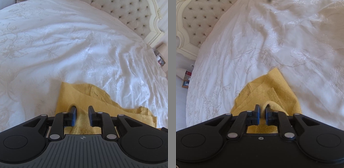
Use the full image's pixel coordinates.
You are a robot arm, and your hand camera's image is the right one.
The camera sees the bedspread at x=299, y=45 at a depth of 210 millimeters.
A straight line from the cream tufted headboard at x=196, y=23 to the spot at pixel x=186, y=91 would be 1314 millimeters long.
The camera is separated from the lamp at x=181, y=73 by 1402 millimeters.
The cream tufted headboard at x=196, y=23 appears at a camera distance of 1007 millimeters.
